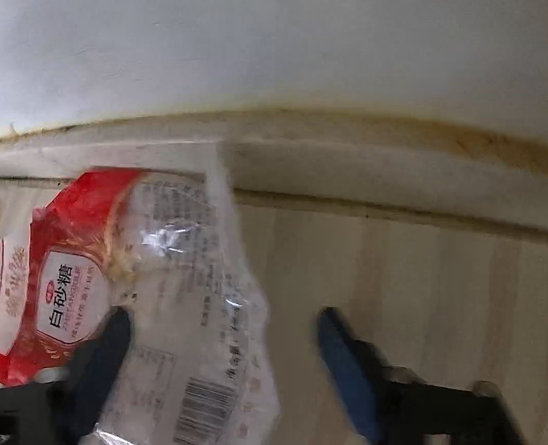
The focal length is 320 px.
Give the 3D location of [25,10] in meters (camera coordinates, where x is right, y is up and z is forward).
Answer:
(-0.102, 0.095, 0.082)

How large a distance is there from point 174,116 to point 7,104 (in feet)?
0.45

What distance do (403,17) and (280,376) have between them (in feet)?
0.52

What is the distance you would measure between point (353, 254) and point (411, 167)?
0.06 m

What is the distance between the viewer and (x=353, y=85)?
10.7cm

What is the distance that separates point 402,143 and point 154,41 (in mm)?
106

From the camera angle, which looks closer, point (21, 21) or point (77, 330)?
point (21, 21)

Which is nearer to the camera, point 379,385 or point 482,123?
point 379,385

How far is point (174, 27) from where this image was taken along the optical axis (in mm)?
95

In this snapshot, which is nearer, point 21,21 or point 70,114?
point 21,21

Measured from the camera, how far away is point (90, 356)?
0.07 m

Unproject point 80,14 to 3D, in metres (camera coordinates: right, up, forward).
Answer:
(-0.072, 0.084, 0.088)

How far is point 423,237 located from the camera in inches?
6.17

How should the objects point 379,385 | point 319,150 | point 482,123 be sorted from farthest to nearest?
point 319,150 > point 482,123 > point 379,385

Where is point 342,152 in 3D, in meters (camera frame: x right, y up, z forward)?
(0.030, 0.030, 0.132)

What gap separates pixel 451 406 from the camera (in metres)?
0.07

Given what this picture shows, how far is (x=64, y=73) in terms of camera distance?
123 mm

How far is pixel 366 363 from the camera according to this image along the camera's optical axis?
0.09 m

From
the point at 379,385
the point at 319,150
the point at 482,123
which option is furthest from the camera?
the point at 319,150

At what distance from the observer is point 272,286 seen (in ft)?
0.54

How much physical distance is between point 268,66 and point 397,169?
0.07 metres

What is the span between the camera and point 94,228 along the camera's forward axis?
0.17 metres

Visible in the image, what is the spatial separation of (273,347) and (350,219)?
0.08 m
